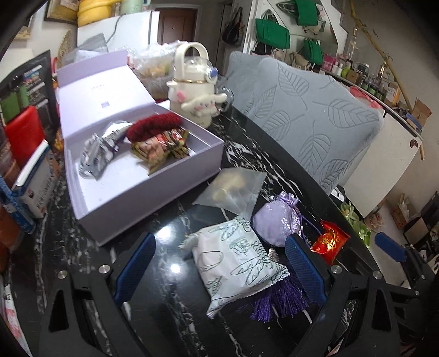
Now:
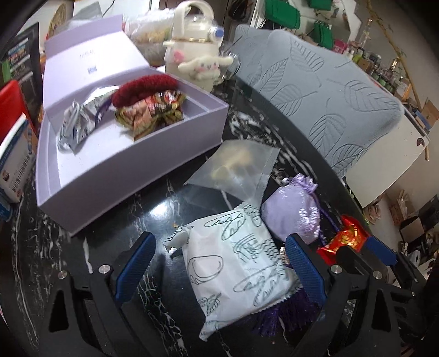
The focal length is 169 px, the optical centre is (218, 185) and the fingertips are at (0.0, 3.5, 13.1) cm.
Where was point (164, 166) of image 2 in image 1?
[175, 191]
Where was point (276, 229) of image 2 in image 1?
[264, 234]
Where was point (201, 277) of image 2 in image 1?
[207, 266]
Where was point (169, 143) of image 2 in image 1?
[178, 174]
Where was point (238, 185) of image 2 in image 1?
[233, 203]
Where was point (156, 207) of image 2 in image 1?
[170, 222]
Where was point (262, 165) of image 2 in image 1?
[252, 187]
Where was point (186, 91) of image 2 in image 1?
[189, 128]
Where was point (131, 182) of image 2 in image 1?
[149, 204]
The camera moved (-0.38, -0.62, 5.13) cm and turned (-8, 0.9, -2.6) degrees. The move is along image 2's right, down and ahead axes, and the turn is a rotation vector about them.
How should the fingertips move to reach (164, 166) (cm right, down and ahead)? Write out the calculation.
In image 1: (175, 191)
Lens distortion: small
With the camera's turn undone = (175, 191) rotated by (8, -0.9, 2.6) degrees = (172, 165)
Shift in x = 172 - 164 = 8 px, too small to triangulate
Depth ≈ 17.0 cm
Right of the camera ≈ -5.7 cm
Down from the camera ≈ -2.0 cm
From the fingertips = (right, down, depth) - fingertips = (-5.7, -2.0, 17.0) - (0.0, 3.5, 13.1) = (-5.7, -5.5, 3.9) cm
Between the fingers? no
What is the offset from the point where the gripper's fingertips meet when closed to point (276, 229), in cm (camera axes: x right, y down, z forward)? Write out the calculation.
In image 1: (264, 234)
Lens distortion: small
With the camera's turn undone = (264, 234) rotated by (8, -0.9, 2.6) degrees = (258, 211)
Shift in x = 258 - 276 = -18 px
Pixels from centre = 258 - 218 = 40 px
Depth = (focal length × move right - pixels from centre × move ahead) / shift = (169 × (-0.38) - 40 × 5.13) / (-18) = (-64.22 - 205.2) / (-18) = -269.42 / (-18) = 15.0 cm
Right of the camera ≈ 5.4 cm
Down from the camera ≈ 4.1 cm
From the fingertips = (right, down, depth) - fingertips = (5.4, 4.1, 15.0) - (0.0, 3.5, 13.1) = (5.4, 0.6, 1.9) cm
Between the fingers? no
